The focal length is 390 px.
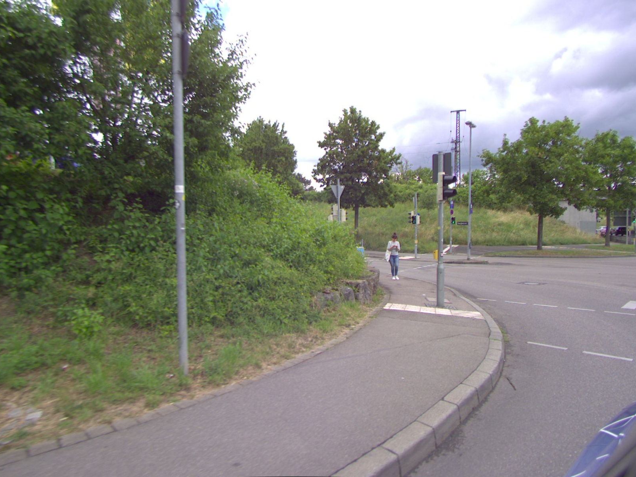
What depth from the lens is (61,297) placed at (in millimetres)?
4385

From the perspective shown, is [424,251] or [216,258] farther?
[424,251]

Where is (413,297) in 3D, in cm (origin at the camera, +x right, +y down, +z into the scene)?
(226, 136, 960)

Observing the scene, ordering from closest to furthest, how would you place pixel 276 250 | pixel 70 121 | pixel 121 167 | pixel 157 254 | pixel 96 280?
1. pixel 70 121
2. pixel 96 280
3. pixel 157 254
4. pixel 121 167
5. pixel 276 250

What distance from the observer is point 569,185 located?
29.7m

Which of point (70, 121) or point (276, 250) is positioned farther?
point (276, 250)

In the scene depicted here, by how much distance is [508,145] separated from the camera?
2976cm

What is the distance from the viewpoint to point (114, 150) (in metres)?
6.56

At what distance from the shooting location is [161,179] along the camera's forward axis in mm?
6134

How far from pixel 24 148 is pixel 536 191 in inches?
1261

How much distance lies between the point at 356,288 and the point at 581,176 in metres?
28.8

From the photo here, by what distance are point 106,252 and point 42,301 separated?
1040mm

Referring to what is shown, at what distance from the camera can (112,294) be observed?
4625mm

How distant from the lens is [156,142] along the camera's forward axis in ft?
20.2

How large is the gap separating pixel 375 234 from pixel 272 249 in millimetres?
33078

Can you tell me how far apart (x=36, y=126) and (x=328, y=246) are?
543cm

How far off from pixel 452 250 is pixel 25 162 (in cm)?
3112

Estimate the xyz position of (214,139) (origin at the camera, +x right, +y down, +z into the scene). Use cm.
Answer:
(-177, -163, 662)

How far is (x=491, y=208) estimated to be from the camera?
169 feet

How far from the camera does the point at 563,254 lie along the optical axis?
29949 mm

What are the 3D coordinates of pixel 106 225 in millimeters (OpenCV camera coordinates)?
(-3011, -170, 5449)

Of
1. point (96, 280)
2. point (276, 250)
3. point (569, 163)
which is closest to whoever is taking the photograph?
point (96, 280)

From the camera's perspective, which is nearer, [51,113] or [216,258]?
[51,113]
